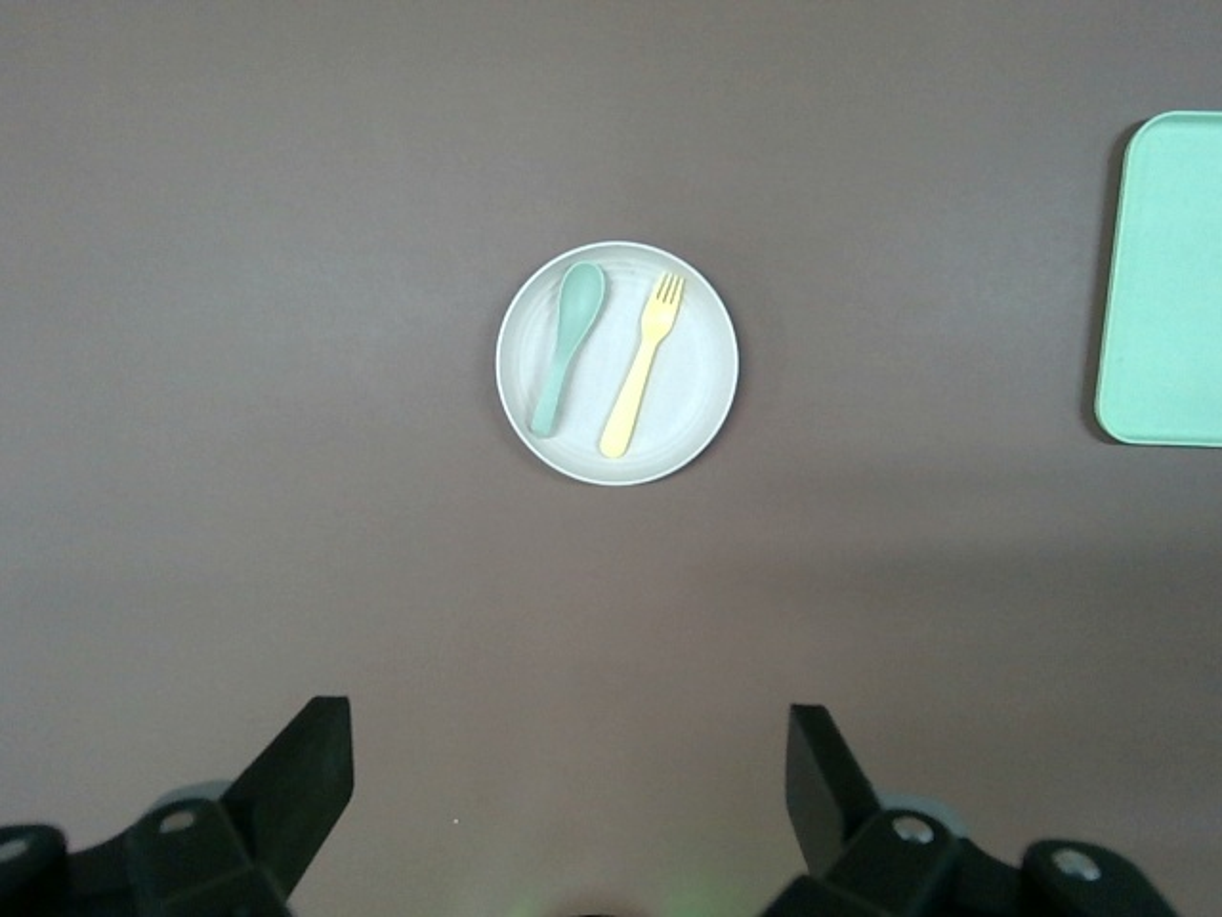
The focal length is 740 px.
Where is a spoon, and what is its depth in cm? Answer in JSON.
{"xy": [583, 287], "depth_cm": 61.0}
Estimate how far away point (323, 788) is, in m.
0.14
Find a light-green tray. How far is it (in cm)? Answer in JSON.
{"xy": [1159, 358], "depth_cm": 61.0}
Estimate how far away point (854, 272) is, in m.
0.62
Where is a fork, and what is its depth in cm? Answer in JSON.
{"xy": [659, 314], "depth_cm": 61.9}
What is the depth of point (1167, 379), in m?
0.61
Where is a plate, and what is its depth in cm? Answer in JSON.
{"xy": [694, 381], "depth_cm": 62.9}
